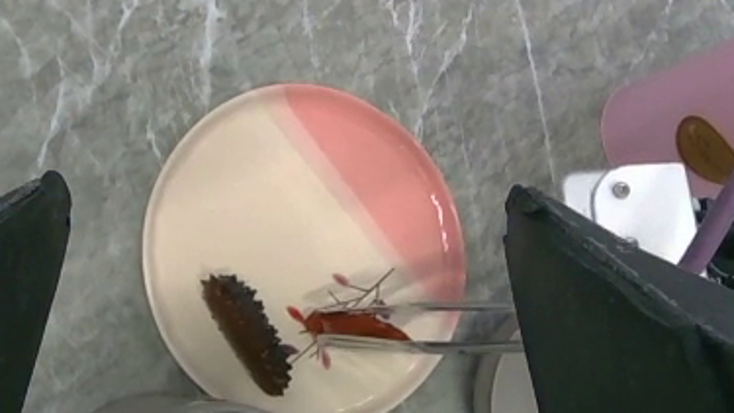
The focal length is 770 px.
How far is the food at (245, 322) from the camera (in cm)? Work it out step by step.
Real span: about 7.2 cm
Edge pixels: (215, 276), (286, 386)
Span in pixels = sqrt((286 - 215)^2 + (386 - 276)^2) = 131 px
Depth = focal length * real span / span in pixels = 770 * 7.2 / 131 = 42.3 cm
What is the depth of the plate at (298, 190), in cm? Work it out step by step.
Real span: about 18.9 cm
Edge pixels: (150, 198), (430, 299)
Span in pixels = sqrt((430 - 150)^2 + (299 - 198)^2) = 298 px
Depth = focal length * real span / span in pixels = 770 * 18.9 / 298 = 48.8 cm
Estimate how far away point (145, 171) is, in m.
0.457
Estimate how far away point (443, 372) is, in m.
0.488
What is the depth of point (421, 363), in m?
0.472
